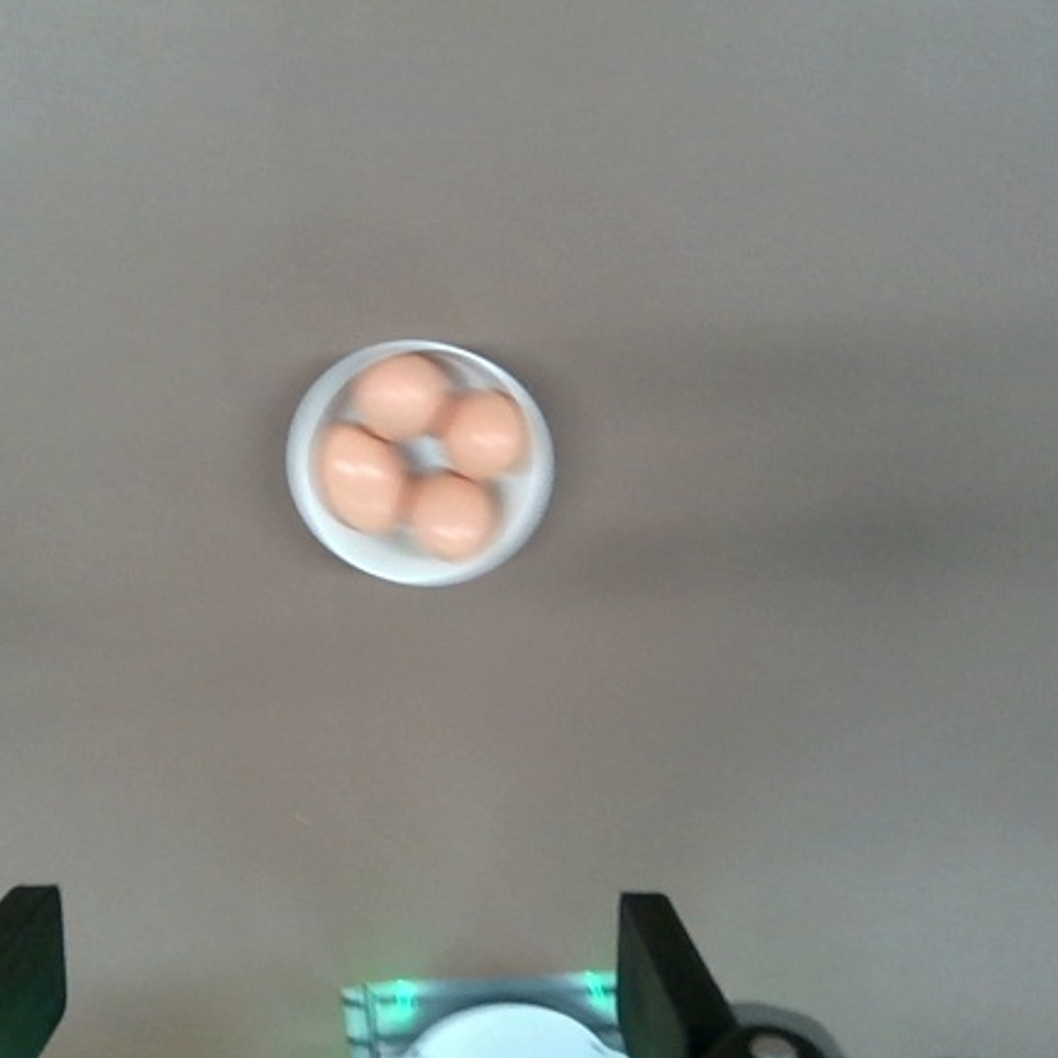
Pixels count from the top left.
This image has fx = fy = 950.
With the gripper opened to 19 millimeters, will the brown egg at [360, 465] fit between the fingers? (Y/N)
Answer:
N
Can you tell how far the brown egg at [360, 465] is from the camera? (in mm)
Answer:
457
